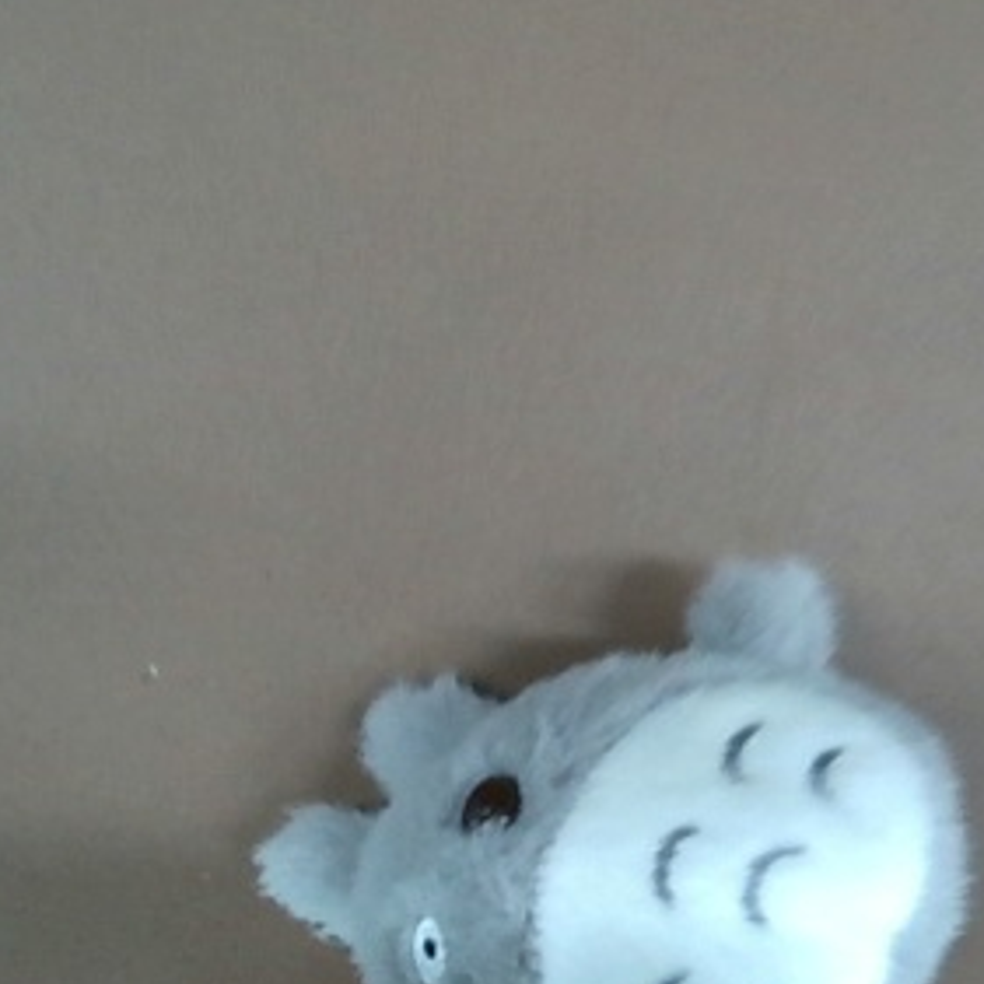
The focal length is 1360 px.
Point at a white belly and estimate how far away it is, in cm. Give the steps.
Position in the image: (670, 919)
Endpoints: (556, 843), (883, 978)
Size in pixels = sqrt((883 - 556)**2 + (978 - 843)**2) = 354 px
Physical size ~ 4.7 cm
Distance from the camera = focal length * physical size / size in pixels = 1360 * 4.7 / 354 = 18.1 cm
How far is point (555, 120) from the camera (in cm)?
22.9
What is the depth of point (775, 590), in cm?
23.4
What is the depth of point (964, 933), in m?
0.257
